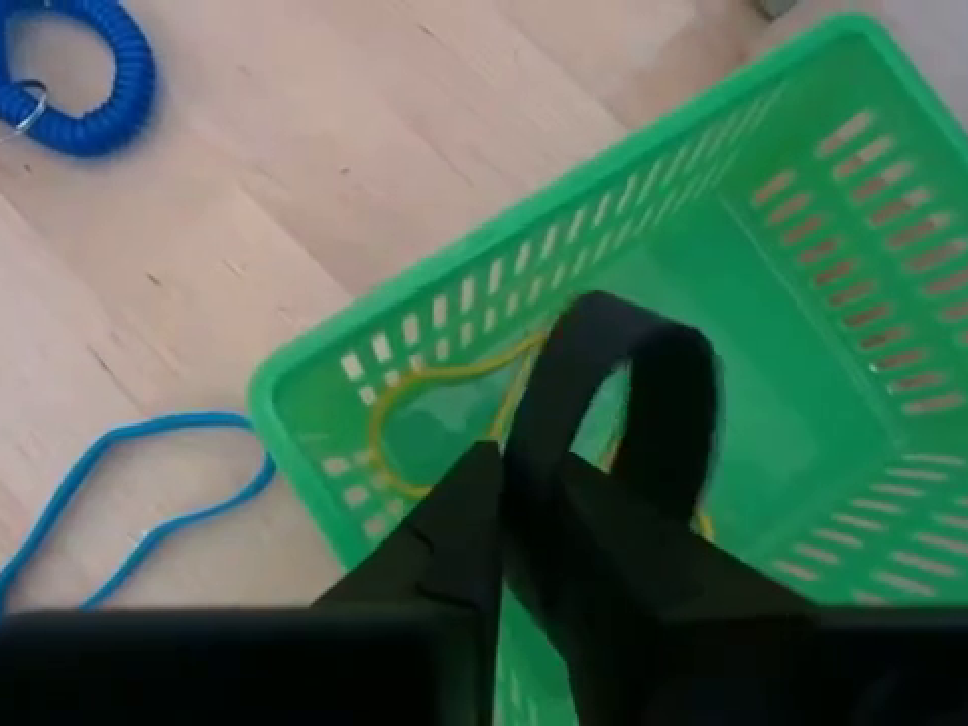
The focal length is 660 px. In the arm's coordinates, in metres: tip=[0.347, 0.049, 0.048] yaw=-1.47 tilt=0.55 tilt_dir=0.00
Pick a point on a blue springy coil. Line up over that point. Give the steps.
Blue springy coil: pixel (91, 134)
Going straight down, the gripper lands at: (487, 475)
Error right in the picture ≈ -0.106 m
Error up in the picture ≈ 0.089 m
Picture right, in the arm's axes = (cos(yaw), sin(yaw)) = (cos(-1.47), sin(-1.47)) = (0.101, -0.995)
Picture up, in the arm's axes = (-sin(yaw), cos(yaw)) = (0.995, 0.101)
Move = error right · picture right + error up · picture up = -0.106 · (0.101, -0.995) + 0.089 · (0.995, 0.101) = (0.078, 0.114) m
New position = tip + move = (0.347, 0.049) + (0.078, 0.114) = (0.425, 0.163) m
Distance to move = √(0.078² + 0.114²) = 0.138 m
Lined up to begin with (within 0.02 m)? 0.138 ≥ 0.02, so no
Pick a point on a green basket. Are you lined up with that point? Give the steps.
Green basket: pixel (803, 218)
Going straight down, the gripper lands at: (487, 475)
Error right in the picture ≈ 0.084 m
Error up in the picture ≈ 0.068 m
Picture right, in the arm's axes = (cos(yaw), sin(yaw)) = (cos(-1.47), sin(-1.47)) = (0.101, -0.995)
Picture up, in the arm's axes = (-sin(yaw), cos(yaw)) = (0.995, 0.101)
Move = error right · picture right + error up · picture up = 0.084 · (0.101, -0.995) + 0.068 · (0.995, 0.101) = (0.076, -0.077) m
New position = tip + move = (0.347, 0.049) + (0.076, -0.077) = (0.423, -0.028) m
Distance to move = √(0.076² + (-0.077)²) = 0.108 m
Lined up (within 0.02 m)? 0.108 ≥ 0.02, so no
